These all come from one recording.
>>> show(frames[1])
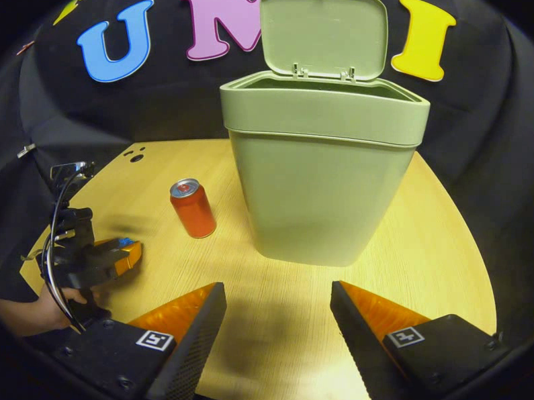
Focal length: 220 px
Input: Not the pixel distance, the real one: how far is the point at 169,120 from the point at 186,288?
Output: 23.4 inches
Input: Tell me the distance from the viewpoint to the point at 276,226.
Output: 10.9 inches
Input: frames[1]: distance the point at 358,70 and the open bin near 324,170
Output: 8.7 inches
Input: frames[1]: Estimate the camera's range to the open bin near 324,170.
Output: 7.7 inches
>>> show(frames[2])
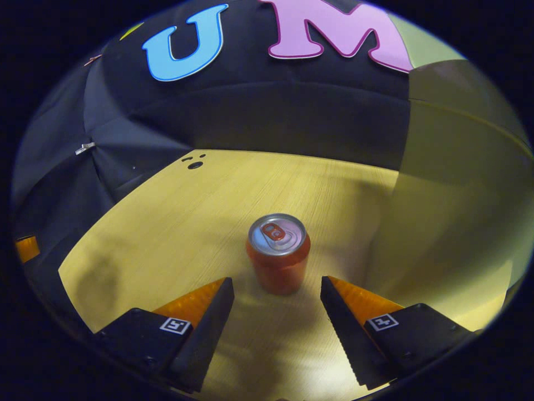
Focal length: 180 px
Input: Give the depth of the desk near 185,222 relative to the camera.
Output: 13.6 inches
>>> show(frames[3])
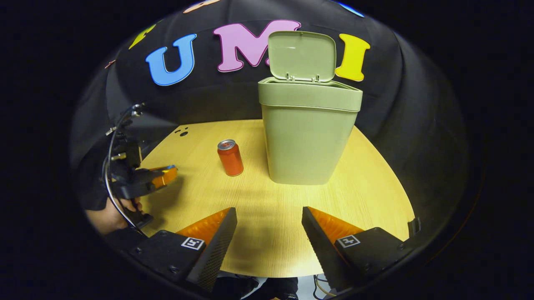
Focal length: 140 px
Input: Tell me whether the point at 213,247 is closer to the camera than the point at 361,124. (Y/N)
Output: Y
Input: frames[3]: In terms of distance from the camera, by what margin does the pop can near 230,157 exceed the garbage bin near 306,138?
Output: 4.1 inches
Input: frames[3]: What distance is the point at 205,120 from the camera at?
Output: 27.9 inches
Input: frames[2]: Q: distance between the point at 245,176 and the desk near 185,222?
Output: 8.0 inches
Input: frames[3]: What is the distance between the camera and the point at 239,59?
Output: 16.0 inches
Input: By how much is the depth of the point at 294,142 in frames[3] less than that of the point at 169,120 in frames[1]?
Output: 14.3 inches
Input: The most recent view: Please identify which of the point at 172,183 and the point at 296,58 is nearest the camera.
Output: The point at 296,58
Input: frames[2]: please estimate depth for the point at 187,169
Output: 21.7 inches
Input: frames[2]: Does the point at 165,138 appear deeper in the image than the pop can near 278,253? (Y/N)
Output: Y
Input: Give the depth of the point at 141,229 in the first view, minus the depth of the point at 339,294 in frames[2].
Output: 12.4 inches
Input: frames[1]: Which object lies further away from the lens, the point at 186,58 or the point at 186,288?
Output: The point at 186,58
